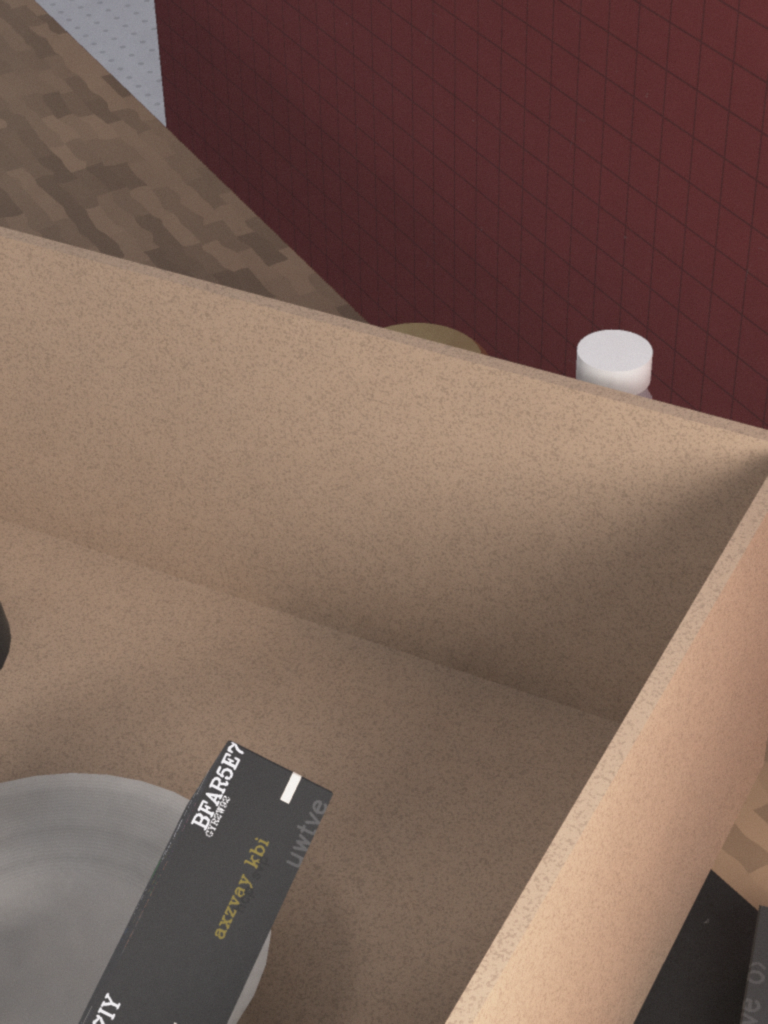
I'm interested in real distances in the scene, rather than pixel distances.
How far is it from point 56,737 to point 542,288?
560 millimetres

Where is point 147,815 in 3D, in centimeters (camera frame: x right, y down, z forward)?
(-9.5, 12.2, 80.9)

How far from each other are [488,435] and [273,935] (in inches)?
8.44

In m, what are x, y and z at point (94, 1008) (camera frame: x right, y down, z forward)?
(-0.089, 0.152, 0.618)

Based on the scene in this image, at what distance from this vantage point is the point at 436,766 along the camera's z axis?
85.1cm

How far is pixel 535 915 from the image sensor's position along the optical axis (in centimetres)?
57.3

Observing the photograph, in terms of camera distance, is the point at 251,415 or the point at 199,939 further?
the point at 251,415

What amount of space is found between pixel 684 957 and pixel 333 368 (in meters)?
0.273

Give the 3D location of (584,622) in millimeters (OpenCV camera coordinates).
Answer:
(84, 46, 844)

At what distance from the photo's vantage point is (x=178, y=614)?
3.052 feet

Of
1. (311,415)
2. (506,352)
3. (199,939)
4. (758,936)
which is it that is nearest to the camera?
(199,939)

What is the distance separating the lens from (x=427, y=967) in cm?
76.8

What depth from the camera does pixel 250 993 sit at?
0.733 m

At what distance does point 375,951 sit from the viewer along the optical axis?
0.774 m

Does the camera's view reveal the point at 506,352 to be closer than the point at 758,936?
No

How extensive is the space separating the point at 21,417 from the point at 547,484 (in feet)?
0.881

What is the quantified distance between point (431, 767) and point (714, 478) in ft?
0.591

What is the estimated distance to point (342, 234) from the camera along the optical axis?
1.565m

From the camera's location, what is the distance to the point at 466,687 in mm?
888

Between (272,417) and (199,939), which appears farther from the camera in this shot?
(272,417)

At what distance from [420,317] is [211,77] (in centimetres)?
35.2

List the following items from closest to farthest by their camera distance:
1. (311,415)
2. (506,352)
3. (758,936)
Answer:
(758,936), (311,415), (506,352)

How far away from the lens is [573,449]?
793 millimetres
